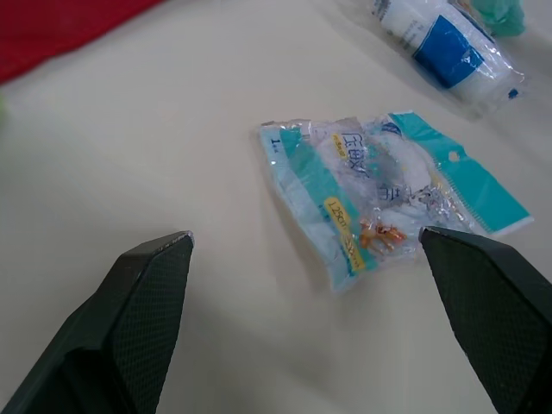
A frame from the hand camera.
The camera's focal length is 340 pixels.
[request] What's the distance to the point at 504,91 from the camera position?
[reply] 0.199 meters or so.
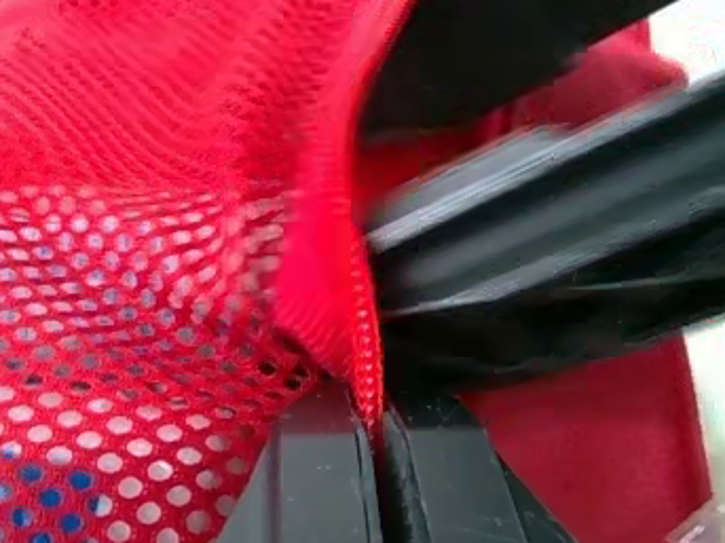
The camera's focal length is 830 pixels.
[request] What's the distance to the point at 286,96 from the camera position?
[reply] 0.138 meters or so.
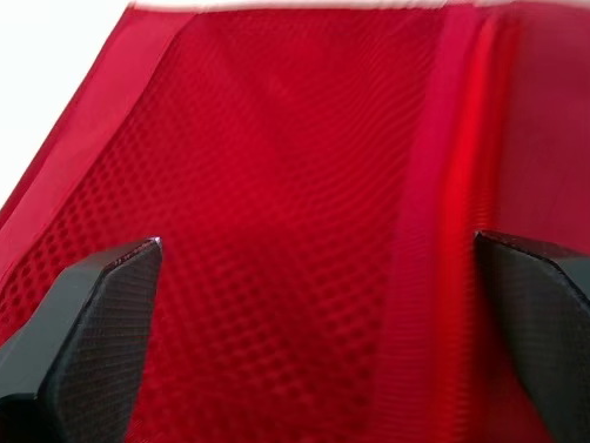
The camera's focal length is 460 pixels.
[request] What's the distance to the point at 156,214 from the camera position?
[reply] 0.125 meters or so.
